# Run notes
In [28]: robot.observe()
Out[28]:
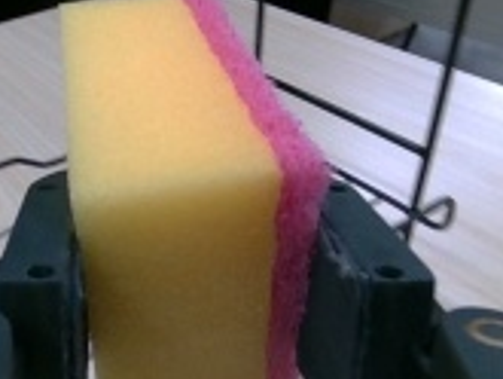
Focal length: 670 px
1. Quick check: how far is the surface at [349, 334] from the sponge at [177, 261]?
0.8 inches
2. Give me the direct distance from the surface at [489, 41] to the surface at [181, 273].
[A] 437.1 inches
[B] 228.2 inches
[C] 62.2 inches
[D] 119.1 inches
[C]
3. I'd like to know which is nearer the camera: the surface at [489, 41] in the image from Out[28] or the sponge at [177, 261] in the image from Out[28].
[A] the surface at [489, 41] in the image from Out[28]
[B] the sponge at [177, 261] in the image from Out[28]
[B]
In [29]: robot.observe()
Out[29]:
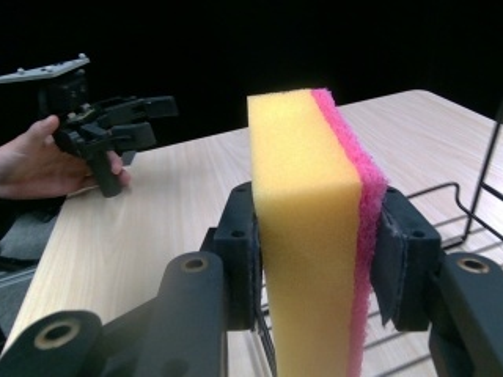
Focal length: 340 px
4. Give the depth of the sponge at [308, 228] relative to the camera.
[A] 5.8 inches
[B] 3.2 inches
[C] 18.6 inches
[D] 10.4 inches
[B]
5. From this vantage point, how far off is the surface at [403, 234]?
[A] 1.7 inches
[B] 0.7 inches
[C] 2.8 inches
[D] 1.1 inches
[C]
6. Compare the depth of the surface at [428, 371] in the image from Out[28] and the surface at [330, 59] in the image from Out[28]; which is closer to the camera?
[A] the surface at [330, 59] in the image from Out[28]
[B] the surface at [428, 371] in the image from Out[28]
[B]
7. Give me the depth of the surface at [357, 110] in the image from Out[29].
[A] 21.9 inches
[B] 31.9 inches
[A]
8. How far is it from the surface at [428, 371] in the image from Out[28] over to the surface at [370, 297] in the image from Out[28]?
0.4 inches
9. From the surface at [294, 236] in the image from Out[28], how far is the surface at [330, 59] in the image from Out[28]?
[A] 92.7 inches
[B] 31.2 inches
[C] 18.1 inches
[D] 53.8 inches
[C]
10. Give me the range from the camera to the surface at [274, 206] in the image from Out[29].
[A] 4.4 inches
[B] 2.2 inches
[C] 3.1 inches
[C]
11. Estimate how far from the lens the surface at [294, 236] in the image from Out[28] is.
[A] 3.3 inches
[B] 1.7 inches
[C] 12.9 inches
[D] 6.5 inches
[A]
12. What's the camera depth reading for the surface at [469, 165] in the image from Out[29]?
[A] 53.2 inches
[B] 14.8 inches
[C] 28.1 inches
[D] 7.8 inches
[B]
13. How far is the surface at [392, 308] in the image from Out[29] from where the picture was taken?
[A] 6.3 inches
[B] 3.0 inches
[B]
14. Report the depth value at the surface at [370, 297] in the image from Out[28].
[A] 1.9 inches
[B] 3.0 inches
[B]
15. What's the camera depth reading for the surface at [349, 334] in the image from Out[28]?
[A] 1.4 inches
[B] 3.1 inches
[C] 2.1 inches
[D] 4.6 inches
[B]
